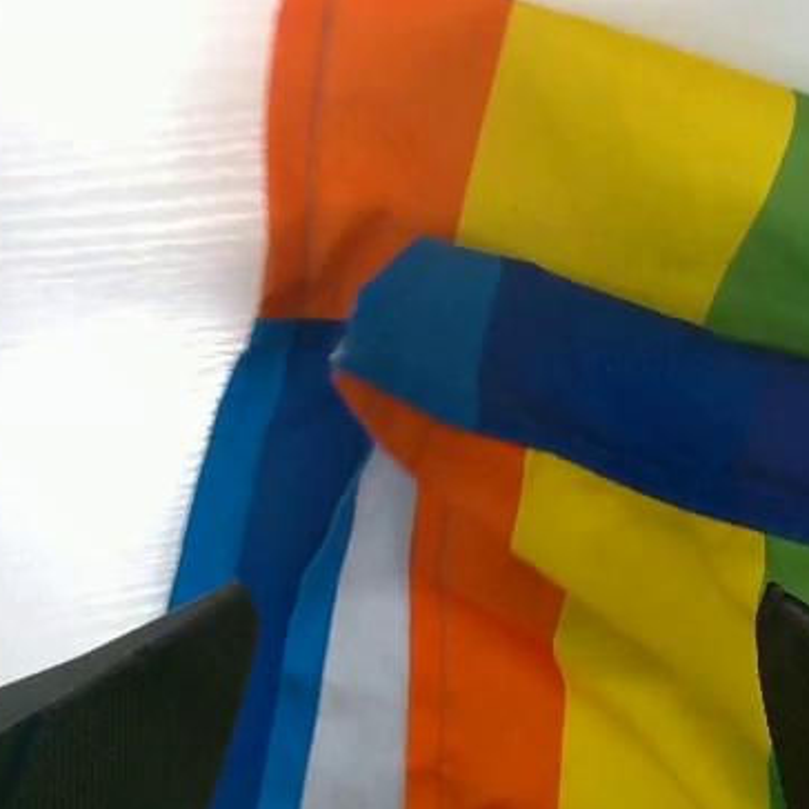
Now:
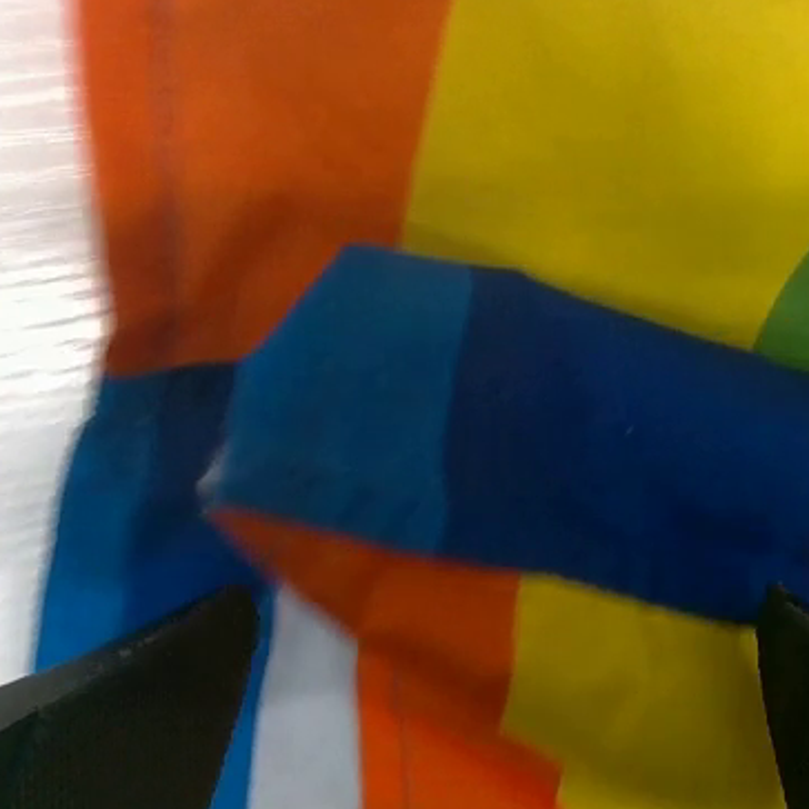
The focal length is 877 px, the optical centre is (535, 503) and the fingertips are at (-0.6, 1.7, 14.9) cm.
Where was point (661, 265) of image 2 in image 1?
[638, 265]
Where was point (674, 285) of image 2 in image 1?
[647, 279]
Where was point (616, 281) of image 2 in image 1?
[604, 274]
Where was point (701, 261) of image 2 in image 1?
[665, 262]
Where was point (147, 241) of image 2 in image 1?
[294, 236]
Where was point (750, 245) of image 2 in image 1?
[692, 251]
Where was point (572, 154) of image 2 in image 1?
[576, 187]
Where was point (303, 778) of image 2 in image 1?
[367, 647]
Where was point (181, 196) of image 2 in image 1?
[318, 208]
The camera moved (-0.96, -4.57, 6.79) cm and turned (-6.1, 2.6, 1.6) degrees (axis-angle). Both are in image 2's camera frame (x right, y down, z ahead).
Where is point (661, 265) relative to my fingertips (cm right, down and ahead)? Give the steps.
Same point in image 1: (638, 265)
Lens distortion: small
Without the rotation = (638, 265) rotated by (6.1, -2.6, -1.6) degrees = (593, 160)
Parallax in y = 160 - 265 = -105 px
Pixels from centre = 160 - 503 = -343 px
Depth = (focal length * move down - pixels from centre * move ahead) / parallax = (877 * (-4.57) - (-343) * 6.79) / (-105) = (-4007.89 - (-2328.97)) / (-105) = -1678.92 / (-105) = 16.0 cm
Right of the camera = (x - centre x) * depth / focal length = (661 - 535) * 16.0 / 877 = 2.3 cm
Down from the camera = (y - centre y) * depth / focal length = (265 - 503) * 16.0 / 877 = -4.3 cm
From the fingertips = (right, down, depth) - fingertips = (2.3, -4.3, 16.0) - (-0.6, 1.7, 14.9) = (2.9, -6.0, 1.1) cm
Between the fingers? no
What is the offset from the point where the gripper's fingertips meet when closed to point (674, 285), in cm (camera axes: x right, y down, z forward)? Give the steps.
Same point in image 1: (647, 279)
Lens distortion: small
Without the rotation = (647, 279) rotated by (6.1, -2.6, -1.6) degrees = (602, 175)
Parallax in y = 175 - 285 = -110 px
Pixels from centre = 175 - 503 = -328 px
Depth = (focal length * move down - pixels from centre * move ahead) / parallax = (877 * (-4.57) - (-328) * 6.79) / (-110) = (-4007.89 - (-2227.12)) / (-110) = -1780.77 / (-110) = 16.2 cm
Right of the camera = (x - centre x) * depth / focal length = (674 - 535) * 16.2 / 877 = 2.6 cm
Down from the camera = (y - centre y) * depth / focal length = (285 - 503) * 16.2 / 877 = -4.0 cm
From the fingertips = (right, down, depth) - fingertips = (2.6, -4.0, 16.2) - (-0.6, 1.7, 14.9) = (3.2, -5.7, 1.3) cm
Between the fingers? no
